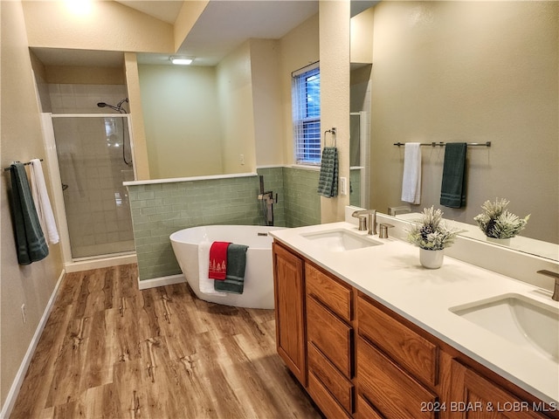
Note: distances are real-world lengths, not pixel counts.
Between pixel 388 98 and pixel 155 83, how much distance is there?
157 inches

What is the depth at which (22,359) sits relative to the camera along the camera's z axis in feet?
7.79

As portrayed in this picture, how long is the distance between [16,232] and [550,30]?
10.3ft

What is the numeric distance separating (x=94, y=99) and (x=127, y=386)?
400cm

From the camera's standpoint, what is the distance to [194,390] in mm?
2178

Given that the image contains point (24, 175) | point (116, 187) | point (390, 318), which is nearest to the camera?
point (390, 318)

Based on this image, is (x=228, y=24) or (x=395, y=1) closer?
(x=395, y=1)

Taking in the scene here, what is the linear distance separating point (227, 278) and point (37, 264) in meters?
1.64

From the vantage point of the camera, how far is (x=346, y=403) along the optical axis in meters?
1.58

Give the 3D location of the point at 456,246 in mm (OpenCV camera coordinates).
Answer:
(798, 167, 1597)

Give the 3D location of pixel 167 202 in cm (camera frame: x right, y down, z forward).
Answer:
(-116, -7, 366)

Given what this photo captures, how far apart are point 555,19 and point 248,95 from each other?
321 centimetres

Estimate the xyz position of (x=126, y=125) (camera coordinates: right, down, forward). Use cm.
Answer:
(-200, -110, 462)

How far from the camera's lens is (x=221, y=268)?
3047mm

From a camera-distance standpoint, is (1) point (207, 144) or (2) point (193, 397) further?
(1) point (207, 144)

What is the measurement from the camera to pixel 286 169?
160 inches

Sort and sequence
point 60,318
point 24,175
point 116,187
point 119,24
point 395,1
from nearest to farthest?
point 395,1 < point 24,175 < point 60,318 < point 119,24 < point 116,187

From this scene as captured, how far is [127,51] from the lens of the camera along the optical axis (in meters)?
4.01

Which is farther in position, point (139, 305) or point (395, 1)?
point (139, 305)

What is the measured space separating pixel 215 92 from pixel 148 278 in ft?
9.67

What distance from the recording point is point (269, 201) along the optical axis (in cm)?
391

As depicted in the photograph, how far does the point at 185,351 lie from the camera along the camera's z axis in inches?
102

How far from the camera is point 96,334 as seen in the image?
2904 mm
